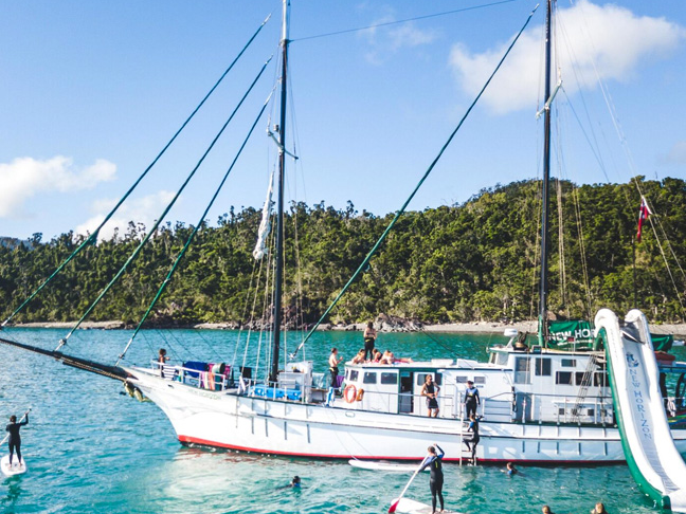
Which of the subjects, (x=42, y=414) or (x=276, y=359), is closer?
(x=276, y=359)

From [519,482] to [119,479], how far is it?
46.8 feet

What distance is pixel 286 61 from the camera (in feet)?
87.3

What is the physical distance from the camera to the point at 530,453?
22.3m

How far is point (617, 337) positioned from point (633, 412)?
2630mm

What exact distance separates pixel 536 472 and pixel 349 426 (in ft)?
23.1

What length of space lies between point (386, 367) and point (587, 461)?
27.2 feet

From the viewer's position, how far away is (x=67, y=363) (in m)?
24.9

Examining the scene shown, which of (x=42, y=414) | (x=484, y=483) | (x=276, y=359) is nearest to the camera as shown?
(x=484, y=483)

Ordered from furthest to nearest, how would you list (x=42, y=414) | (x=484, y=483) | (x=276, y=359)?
1. (x=42, y=414)
2. (x=276, y=359)
3. (x=484, y=483)

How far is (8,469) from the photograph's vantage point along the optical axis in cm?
2414

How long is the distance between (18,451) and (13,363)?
50.0m

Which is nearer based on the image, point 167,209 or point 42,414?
point 167,209

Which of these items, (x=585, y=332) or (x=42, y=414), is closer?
(x=585, y=332)

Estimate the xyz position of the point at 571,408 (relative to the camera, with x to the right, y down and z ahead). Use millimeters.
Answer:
(8782, 5858, 22920)

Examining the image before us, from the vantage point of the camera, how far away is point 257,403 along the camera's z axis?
944 inches

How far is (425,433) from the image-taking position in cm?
2263

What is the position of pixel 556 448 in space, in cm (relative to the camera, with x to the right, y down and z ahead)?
(792, 715, 2217)

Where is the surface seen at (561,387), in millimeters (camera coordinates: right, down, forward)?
(8522, 5107, 23234)

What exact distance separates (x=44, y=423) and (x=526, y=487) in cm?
2583

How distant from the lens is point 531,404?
910 inches

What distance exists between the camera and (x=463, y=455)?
22.4 metres

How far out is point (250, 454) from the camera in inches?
968
